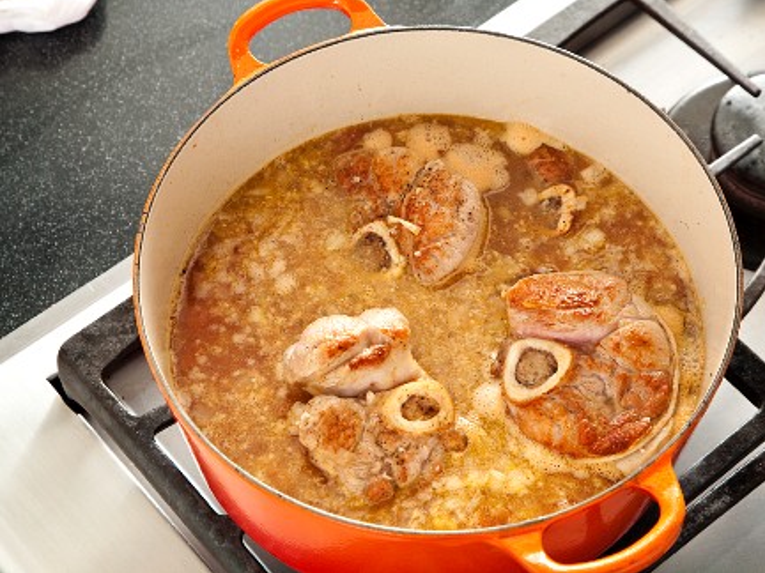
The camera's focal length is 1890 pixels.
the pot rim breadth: 26.0 cm
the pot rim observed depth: 78.6 cm
